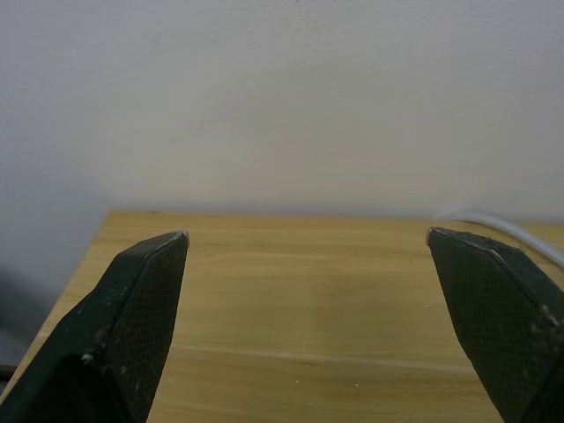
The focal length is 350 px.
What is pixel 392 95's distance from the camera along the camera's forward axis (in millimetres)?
201

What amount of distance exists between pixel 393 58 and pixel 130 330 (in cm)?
18.4

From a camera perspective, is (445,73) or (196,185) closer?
(445,73)

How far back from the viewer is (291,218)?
0.271m

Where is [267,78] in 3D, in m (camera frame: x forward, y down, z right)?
(0.202, -0.077, -0.008)

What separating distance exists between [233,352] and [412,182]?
0.536 ft

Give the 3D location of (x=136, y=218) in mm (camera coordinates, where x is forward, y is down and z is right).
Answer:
(298, 7, -125)

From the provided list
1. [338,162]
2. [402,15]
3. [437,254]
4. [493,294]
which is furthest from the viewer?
[338,162]

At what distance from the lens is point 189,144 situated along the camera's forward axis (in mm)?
242

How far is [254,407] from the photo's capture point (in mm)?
180

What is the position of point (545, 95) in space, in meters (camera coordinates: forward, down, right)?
(0.190, -0.064, 0.147)

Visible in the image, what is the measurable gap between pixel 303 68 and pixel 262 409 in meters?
0.186

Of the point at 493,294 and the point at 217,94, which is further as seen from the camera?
the point at 217,94

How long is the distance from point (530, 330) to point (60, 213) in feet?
1.160

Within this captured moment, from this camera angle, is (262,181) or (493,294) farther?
(262,181)

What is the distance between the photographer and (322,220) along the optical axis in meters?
0.266

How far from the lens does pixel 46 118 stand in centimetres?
24.2

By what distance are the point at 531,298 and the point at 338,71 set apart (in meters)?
0.163

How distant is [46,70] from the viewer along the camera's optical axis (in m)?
0.215

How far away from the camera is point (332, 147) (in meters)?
0.231

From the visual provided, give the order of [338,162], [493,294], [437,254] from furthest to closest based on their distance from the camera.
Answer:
[338,162] > [437,254] > [493,294]

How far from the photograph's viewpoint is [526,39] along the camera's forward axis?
17.2cm

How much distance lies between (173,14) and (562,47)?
201 millimetres
